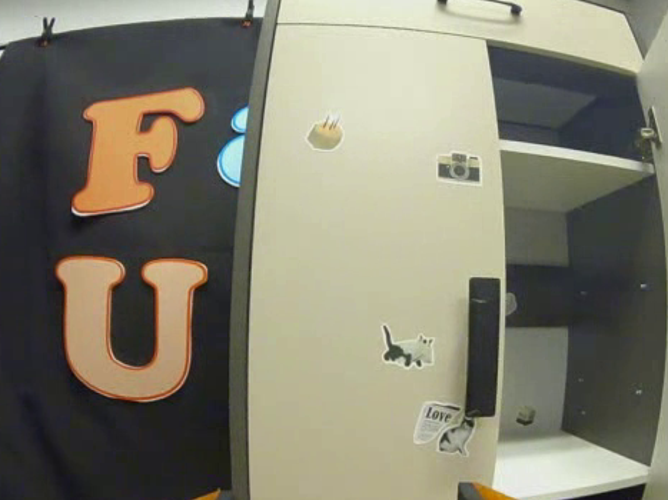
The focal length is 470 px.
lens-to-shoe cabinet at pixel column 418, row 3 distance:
519 millimetres
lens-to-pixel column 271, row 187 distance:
466 millimetres
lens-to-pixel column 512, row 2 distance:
523 millimetres
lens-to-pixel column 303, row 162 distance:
472 millimetres
